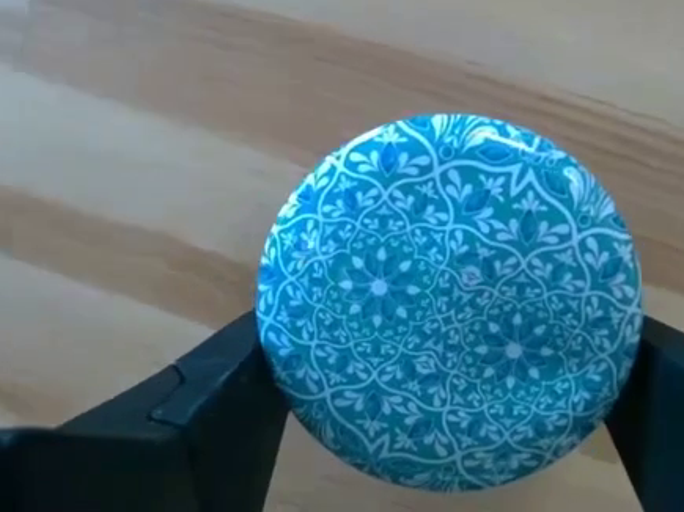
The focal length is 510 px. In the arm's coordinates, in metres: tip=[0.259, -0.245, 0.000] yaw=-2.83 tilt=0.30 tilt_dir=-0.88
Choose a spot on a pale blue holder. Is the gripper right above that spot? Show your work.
Pale blue holder: pixel (450, 305)
Where the gripper would land: (448, 316)
Gap right in the image ≈ 0.001 m
Gap up in the image ≈ 0.010 m
Image right, in the arm's axes = (cos(yaw), sin(yaw)) = (cos(-2.83), sin(-2.83)) = (-0.952, -0.307)
Image up, in the arm's axes = (-sin(yaw), cos(yaw)) = (0.307, -0.952)
Move = gap right * image right + gap up * image up = 0.001 * (-0.952, -0.307) + 0.010 * (0.307, -0.952) = (0.002, -0.010) m
Goal = tip + move = (0.259, -0.245) + (0.002, -0.010) = (0.261, -0.255) m
Length of the move = sqrt(0.002^2 + (-0.010)^2) = 0.010 m
Lined up (within 0.02 m)? 0.010 < 0.02, so yes
